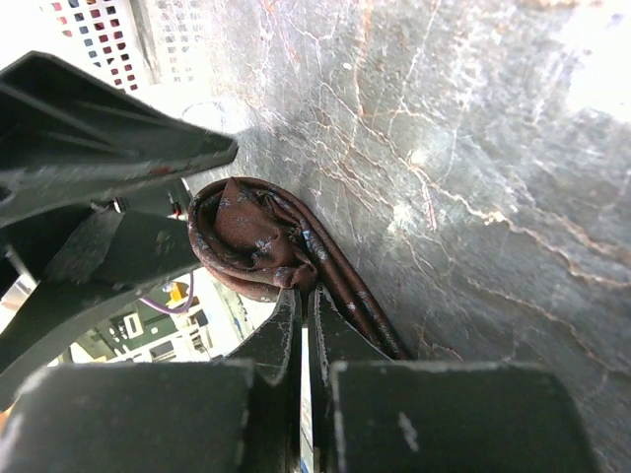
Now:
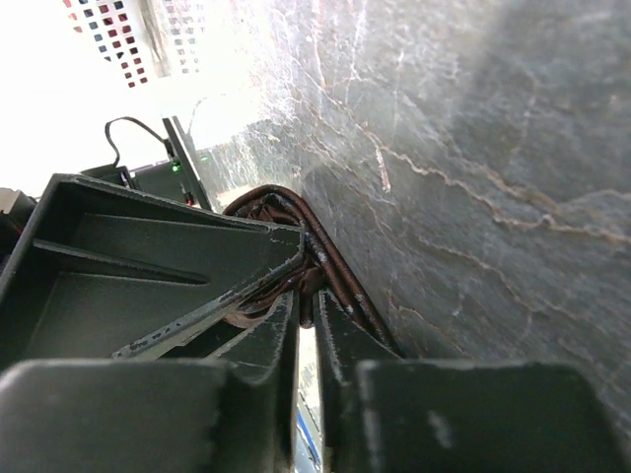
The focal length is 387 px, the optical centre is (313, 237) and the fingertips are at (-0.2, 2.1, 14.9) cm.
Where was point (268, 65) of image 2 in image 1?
[291, 87]
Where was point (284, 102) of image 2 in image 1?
[307, 126]
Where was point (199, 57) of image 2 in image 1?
[192, 66]
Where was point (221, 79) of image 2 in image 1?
[227, 94]
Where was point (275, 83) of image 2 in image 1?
[298, 105]
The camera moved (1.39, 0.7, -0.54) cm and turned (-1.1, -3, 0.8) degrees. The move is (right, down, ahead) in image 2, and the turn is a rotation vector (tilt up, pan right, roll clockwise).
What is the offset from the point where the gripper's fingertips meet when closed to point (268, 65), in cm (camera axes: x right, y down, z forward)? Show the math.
Match in image 1: (291, 87)
Lens distortion: small
Corrected for the turn = (291, 87) rotated by (1.1, 3, -0.8) degrees = (309, 79)
Shift in x = 309 - 268 = 41 px
Pixels from centre = 309 - 313 = -4 px
Depth = (focal length * move right - pixels from centre * move ahead) / shift = (387 * 1.39 - (-4) * (-0.54)) / 41 = (537.93 - 2.16) / 41 = 535.77 / 41 = 13.1 cm
Right of the camera = (x - centre x) * depth / focal length = (268 - 313) * 13.1 / 387 = -1.5 cm
Down from the camera = (y - centre y) * depth / focal length = (65 - 237) * 13.1 / 387 = -5.8 cm
Offset = (right, down, depth) - fingertips = (-1.5, -5.8, 13.1) - (-0.2, 2.1, 14.9) = (-1.3, -7.9, -1.8) cm
Would closing now pinch that exact spot? no
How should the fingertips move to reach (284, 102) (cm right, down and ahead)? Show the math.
Match in image 1: (307, 126)
Lens distortion: small
Corrected for the turn = (307, 126) rotated by (1.1, 3, -0.8) degrees = (326, 118)
Shift in x = 326 - 284 = 42 px
Pixels from centre = 326 - 313 = 13 px
Depth = (focal length * move right - pixels from centre * move ahead) / shift = (387 * 1.39 - 13 * (-0.54)) / 42 = (537.93 - (-7.02)) / 42 = 544.95 / 42 = 13.0 cm
Right of the camera = (x - centre x) * depth / focal length = (284 - 313) * 13.0 / 387 = -1.0 cm
Down from the camera = (y - centre y) * depth / focal length = (102 - 237) * 13.0 / 387 = -4.5 cm
Offset = (right, down, depth) - fingertips = (-1.0, -4.5, 13.0) - (-0.2, 2.1, 14.9) = (-0.8, -6.6, -1.9) cm
Would closing now pinch that exact spot? no
